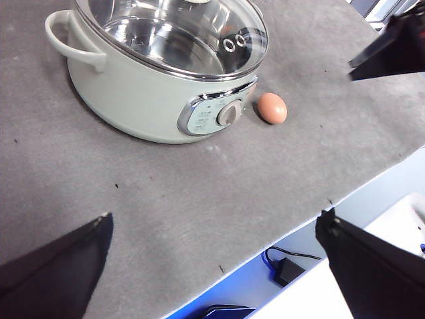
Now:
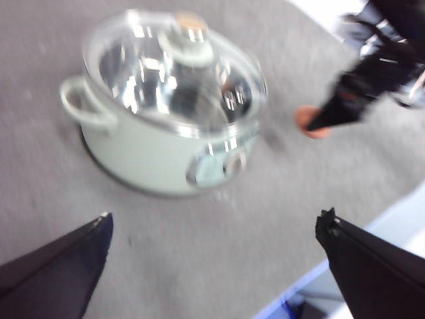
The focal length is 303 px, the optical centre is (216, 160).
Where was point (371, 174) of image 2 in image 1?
[364, 138]
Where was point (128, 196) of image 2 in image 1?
[116, 141]
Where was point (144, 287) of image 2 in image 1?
[131, 230]
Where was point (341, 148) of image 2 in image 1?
[337, 110]
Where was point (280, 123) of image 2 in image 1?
[277, 80]
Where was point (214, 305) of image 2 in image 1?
[200, 251]
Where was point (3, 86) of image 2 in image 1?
out of view
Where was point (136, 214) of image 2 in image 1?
[125, 160]
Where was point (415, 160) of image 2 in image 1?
[409, 128]
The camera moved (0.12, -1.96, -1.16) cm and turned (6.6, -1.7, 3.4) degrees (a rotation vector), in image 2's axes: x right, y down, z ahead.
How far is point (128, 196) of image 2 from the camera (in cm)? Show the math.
Same point in image 1: (116, 141)
Lens distortion: small
With the camera's turn undone = (116, 141) rotated by (-6.6, 1.7, -3.4) degrees = (126, 182)
Parallax in y = 182 - 196 = -14 px
Pixels from centre = 182 - 160 = 22 px
Depth = (focal length * move down - pixels from centre * move ahead) / parallax = (303 * (-1.96) - 22 * (-1.16)) / (-14) = (-593.88 - (-25.52)) / (-14) = -568.36 / (-14) = 40.6 cm
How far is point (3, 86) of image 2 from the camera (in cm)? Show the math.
Same point in image 1: out of view, so can't triangulate
Depth ~ 46.6 cm
